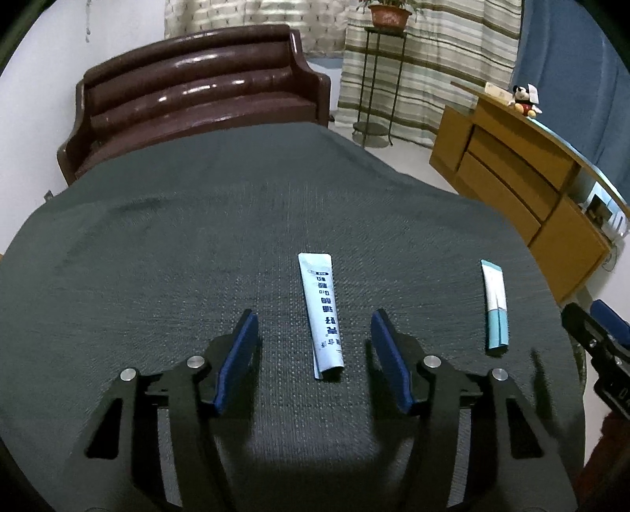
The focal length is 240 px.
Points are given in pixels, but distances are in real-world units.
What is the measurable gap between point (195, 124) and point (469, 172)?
5.332 ft

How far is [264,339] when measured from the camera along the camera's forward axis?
13.0cm

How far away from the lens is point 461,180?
1264 mm

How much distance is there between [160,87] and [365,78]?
155.4cm

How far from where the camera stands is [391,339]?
0.293ft

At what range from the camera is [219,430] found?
9.2 centimetres

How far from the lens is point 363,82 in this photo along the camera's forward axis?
1.520 meters

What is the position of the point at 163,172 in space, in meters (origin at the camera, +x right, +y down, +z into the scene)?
(-0.214, -0.115, 0.278)

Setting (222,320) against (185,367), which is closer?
(185,367)

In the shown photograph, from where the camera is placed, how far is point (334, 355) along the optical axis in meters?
0.117

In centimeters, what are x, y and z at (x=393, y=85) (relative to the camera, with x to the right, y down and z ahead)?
(58.7, -128.5, 145.0)

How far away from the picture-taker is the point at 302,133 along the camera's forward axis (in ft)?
1.234

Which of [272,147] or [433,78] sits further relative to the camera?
[433,78]

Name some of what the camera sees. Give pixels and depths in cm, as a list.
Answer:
- pale blue printed tube (321, 312): 13.6 cm
- dark cloth-covered table (196, 236): 18.0 cm
- brown sofa (196, 98): 129.7 cm

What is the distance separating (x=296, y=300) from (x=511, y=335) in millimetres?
162

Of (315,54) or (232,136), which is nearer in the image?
(232,136)

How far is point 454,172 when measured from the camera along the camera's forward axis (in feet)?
4.319

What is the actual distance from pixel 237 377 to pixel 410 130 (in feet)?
6.885
